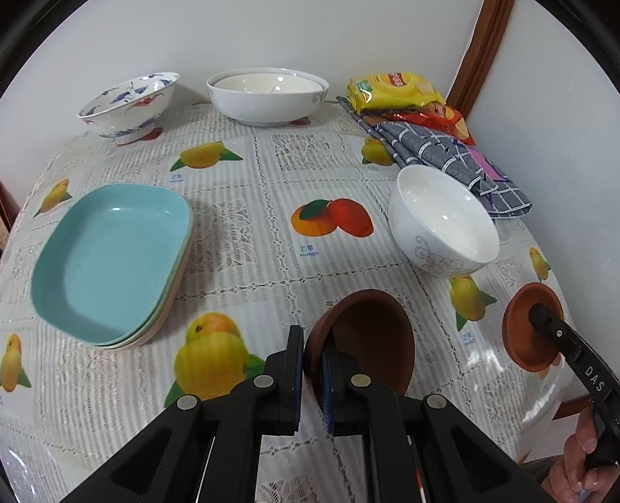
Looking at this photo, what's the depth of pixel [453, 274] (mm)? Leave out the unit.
186
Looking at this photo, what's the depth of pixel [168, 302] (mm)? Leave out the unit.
138
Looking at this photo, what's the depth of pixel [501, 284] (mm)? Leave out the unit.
237
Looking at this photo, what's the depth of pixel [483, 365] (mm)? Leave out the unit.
171
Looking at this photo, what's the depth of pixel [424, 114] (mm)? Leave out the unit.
401
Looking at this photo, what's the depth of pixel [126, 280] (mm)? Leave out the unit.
152
